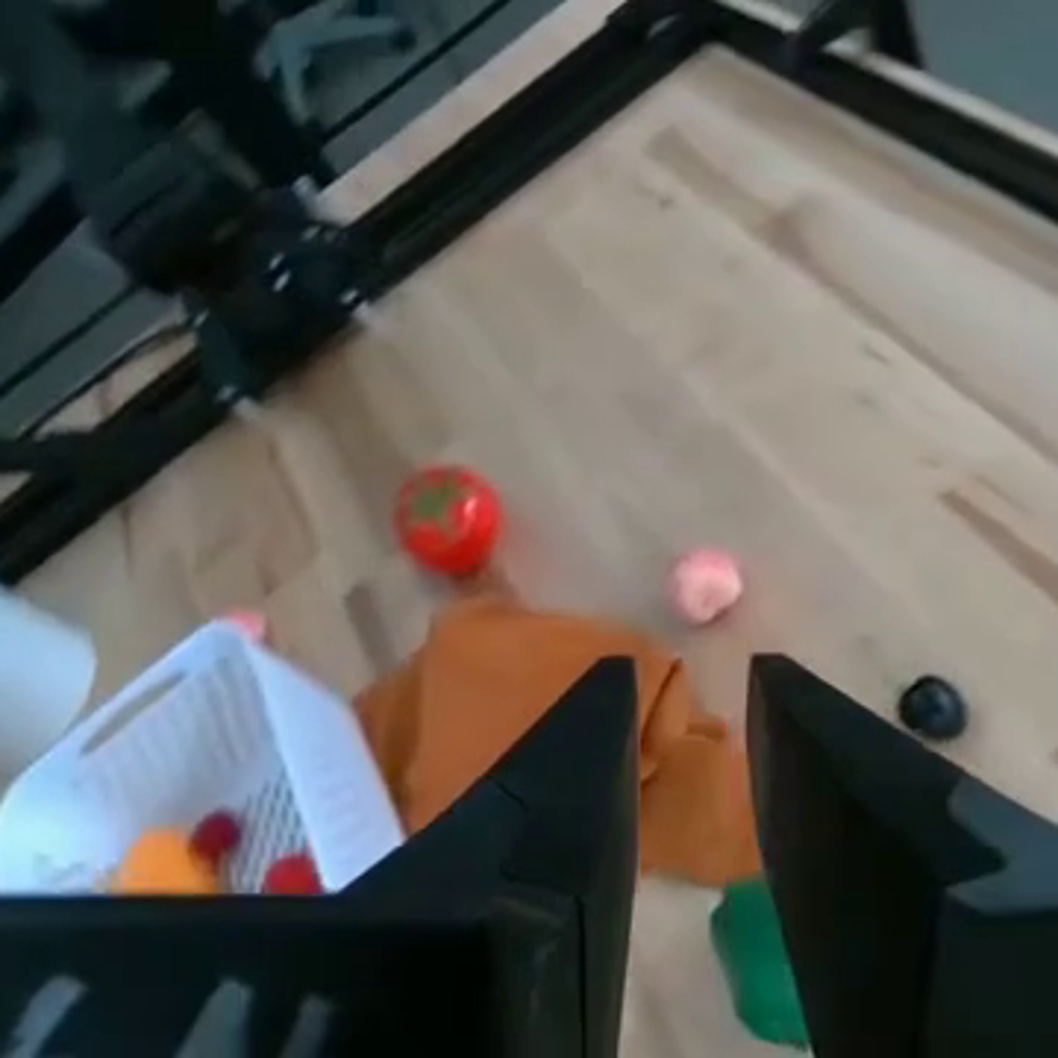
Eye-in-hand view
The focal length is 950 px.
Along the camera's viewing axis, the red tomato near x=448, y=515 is 47.3 cm out.
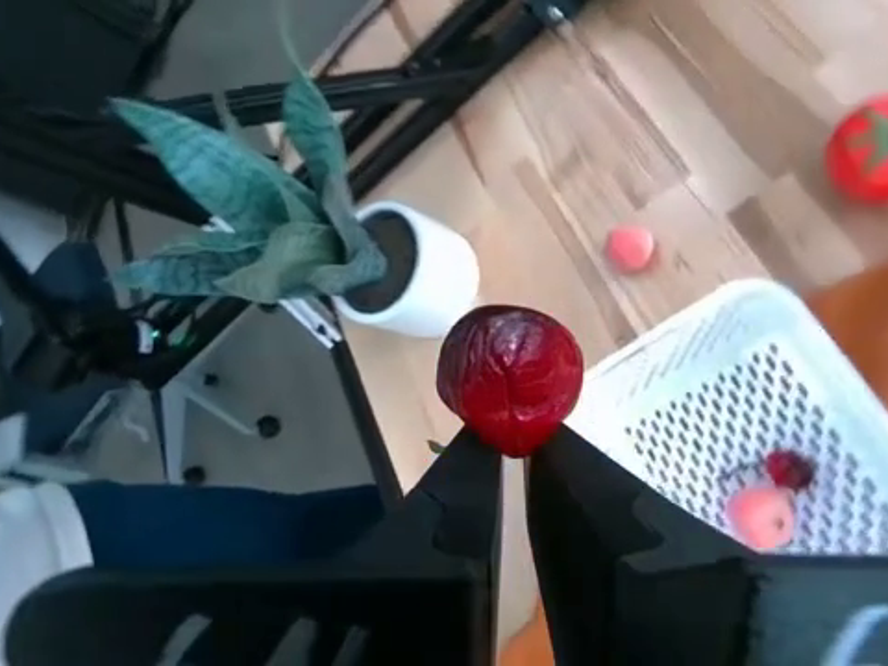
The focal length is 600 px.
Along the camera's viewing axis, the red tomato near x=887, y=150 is 30.2 cm out.
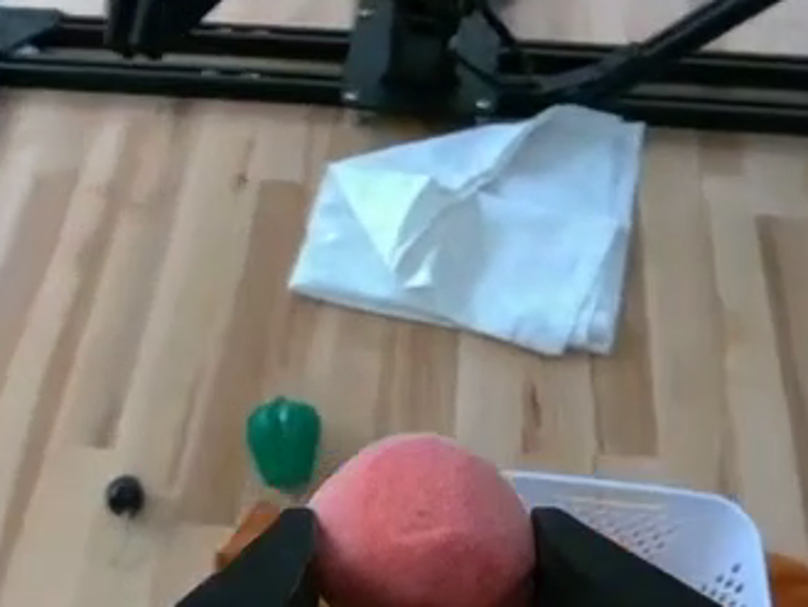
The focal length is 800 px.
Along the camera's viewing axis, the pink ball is 9.7 cm out.
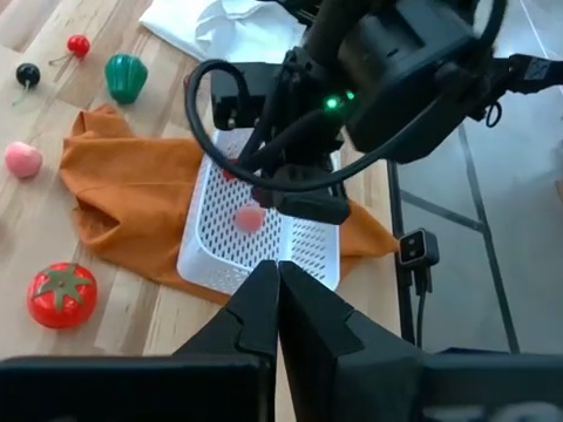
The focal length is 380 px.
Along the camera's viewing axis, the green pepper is 44.2 cm out.
